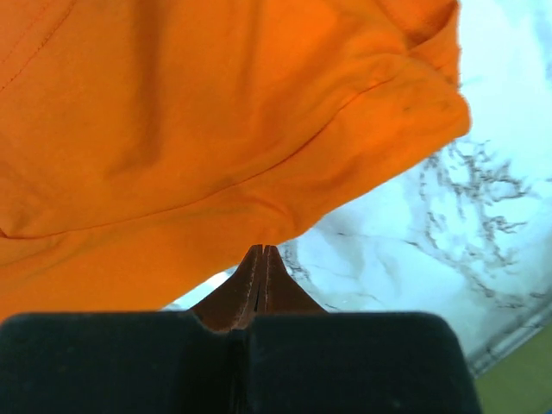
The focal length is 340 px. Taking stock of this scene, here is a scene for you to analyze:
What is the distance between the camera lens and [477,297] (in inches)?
10.03

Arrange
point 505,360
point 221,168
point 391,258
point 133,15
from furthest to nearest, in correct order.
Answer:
point 505,360 > point 391,258 > point 221,168 > point 133,15

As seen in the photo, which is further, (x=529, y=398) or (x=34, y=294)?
(x=529, y=398)

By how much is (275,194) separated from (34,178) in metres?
0.116

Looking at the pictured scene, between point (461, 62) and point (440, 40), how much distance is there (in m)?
0.024

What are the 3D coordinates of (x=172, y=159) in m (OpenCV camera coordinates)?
(-0.052, -0.024, 0.166)

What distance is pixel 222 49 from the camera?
15.4cm

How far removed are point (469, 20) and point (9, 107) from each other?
22.6 cm

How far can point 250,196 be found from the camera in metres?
0.182

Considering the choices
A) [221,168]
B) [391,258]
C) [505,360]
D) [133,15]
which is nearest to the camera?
[133,15]

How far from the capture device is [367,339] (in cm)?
3.3

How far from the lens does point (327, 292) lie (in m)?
0.224

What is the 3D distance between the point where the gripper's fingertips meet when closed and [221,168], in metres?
0.052

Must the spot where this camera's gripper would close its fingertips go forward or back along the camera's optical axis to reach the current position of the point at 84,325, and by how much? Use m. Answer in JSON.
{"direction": "back", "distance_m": 0.115}

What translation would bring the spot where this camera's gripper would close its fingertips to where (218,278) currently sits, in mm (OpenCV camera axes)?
(-29, 22, 52)

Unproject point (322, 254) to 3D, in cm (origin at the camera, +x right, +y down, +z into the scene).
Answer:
(2.7, 2.9, 21.2)

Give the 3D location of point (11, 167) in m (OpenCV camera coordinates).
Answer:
(-0.124, -0.019, 0.155)

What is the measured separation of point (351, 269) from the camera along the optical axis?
0.221 meters

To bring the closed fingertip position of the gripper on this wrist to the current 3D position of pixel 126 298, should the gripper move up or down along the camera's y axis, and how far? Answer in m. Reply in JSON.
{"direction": "down", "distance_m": 0.030}

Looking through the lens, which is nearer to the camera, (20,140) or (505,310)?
(20,140)

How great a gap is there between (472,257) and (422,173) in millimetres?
82

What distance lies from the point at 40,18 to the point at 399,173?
18.0 cm

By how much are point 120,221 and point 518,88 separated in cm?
23.7

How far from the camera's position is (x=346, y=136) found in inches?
6.88

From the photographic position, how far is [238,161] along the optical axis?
0.174 metres

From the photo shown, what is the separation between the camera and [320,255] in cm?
21.2
